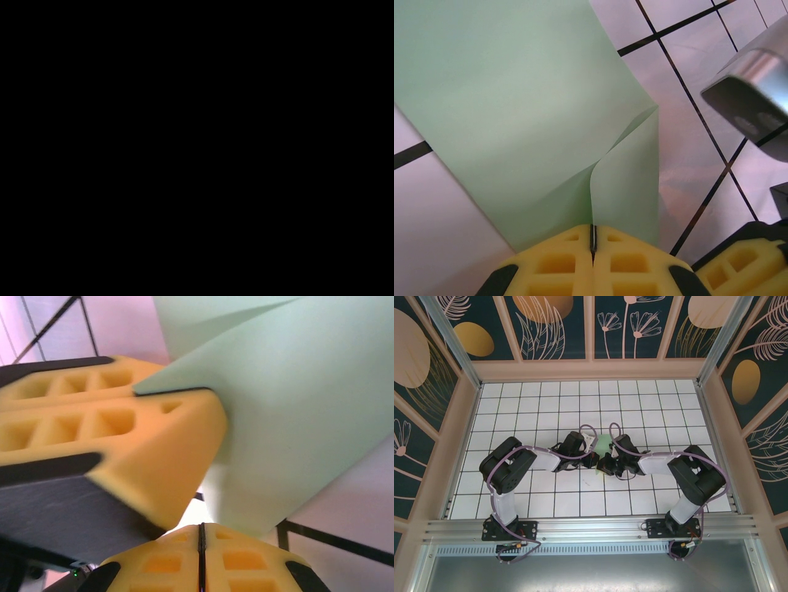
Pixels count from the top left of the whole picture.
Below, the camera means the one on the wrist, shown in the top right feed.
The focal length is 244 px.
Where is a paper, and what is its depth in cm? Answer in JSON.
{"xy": [517, 111], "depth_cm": 9.4}
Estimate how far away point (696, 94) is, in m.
0.164
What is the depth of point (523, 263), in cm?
6.5
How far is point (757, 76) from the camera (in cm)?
6.5
